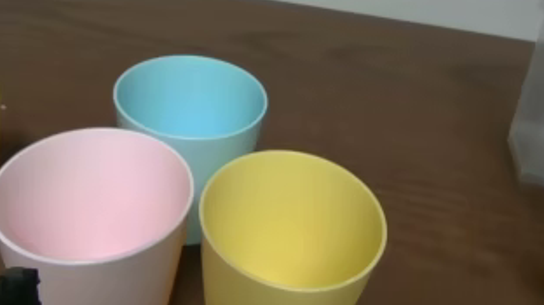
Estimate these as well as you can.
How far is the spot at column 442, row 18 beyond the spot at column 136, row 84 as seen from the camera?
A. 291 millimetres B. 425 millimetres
A.
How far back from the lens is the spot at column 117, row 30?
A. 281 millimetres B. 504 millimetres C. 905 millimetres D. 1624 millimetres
B.
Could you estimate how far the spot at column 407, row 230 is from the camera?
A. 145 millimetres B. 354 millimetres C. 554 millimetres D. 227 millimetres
B.
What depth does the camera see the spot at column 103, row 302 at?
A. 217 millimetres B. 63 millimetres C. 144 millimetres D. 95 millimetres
A.
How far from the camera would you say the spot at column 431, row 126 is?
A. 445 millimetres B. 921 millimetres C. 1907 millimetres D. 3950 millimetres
A.
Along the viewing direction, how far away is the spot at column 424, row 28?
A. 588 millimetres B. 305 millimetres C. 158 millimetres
A.
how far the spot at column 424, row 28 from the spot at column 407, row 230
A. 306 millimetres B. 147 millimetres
A.
